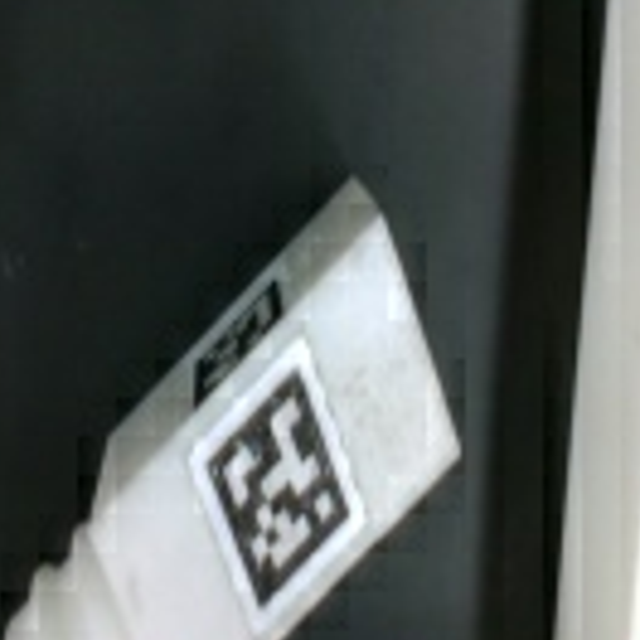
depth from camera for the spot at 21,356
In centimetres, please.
About 15.9 cm.

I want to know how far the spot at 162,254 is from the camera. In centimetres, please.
About 16.1 cm.

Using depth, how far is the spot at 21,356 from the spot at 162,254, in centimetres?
About 3.2 cm.

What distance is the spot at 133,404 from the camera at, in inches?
About 6.5 in.

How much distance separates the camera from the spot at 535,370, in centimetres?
About 17.5 cm.

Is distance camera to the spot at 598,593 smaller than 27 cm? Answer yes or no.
Yes.

